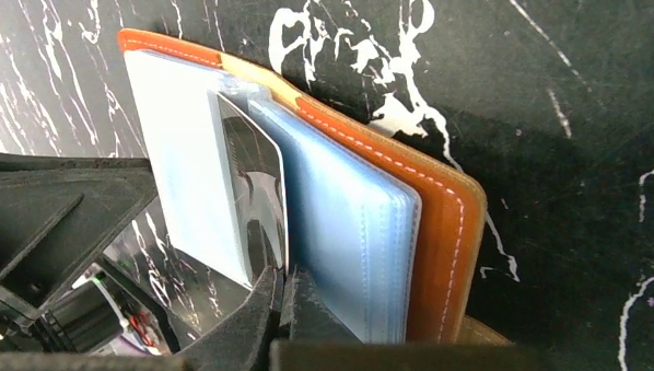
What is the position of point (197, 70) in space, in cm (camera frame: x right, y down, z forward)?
(-4.1, -3.6, 15.1)

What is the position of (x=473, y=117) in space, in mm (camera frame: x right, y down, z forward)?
(30, -14, 101)

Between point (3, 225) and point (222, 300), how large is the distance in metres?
0.11

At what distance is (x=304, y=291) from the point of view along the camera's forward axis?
11.5 centimetres

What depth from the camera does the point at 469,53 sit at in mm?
96

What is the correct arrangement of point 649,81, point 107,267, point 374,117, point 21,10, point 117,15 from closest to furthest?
point 649,81 < point 374,117 < point 117,15 < point 21,10 < point 107,267

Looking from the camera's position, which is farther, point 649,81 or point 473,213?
point 473,213

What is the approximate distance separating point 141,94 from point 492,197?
0.13m

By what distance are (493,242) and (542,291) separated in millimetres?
15

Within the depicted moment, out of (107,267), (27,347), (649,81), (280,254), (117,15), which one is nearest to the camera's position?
(649,81)

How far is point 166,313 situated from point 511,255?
1.105 ft

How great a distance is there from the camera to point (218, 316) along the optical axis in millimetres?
279

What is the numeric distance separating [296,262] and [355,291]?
27 millimetres

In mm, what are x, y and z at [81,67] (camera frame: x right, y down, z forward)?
(-131, -63, 253)

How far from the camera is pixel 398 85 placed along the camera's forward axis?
0.11 meters

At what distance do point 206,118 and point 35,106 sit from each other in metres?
0.29

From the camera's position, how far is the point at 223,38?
15.1cm

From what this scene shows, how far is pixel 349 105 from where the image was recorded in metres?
0.12

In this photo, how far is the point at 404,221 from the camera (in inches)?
3.93

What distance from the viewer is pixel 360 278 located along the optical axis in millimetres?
115

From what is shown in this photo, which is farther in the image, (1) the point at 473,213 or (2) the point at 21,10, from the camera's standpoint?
(2) the point at 21,10

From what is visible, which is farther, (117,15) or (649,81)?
(117,15)

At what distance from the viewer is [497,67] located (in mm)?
93
